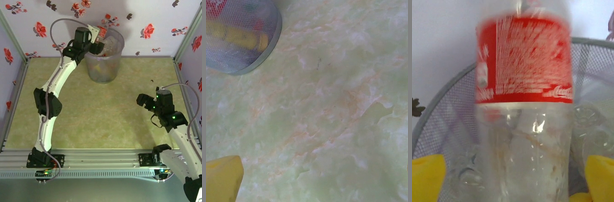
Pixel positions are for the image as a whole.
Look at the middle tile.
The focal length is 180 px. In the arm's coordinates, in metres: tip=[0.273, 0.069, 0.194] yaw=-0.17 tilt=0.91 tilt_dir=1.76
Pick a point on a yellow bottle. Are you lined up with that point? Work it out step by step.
Yellow bottle: pixel (233, 35)
Spot straight below the gripper: (380, 164)
Offset right in the image ~ -0.216 m
Offset up in the image ~ 0.225 m
Image right, in the arm's axes = (cos(yaw), sin(yaw)) = (cos(-0.17), sin(-0.17)) = (0.986, -0.169)
Image up, in the arm's axes = (-sin(yaw), cos(yaw)) = (0.169, 0.986)
Move = offset right * image right + offset up * image up = -0.216 * (0.986, -0.169) + 0.225 * (0.169, 0.986) = (-0.175, 0.258) m
Target = tip + move = (0.273, 0.069) + (-0.175, 0.258) = (0.098, 0.327) m
Length of the move = sqrt((-0.175)**2 + 0.258**2) = 0.312 m
Lined up (within 0.02 m)? 0.312 >= 0.02, so no
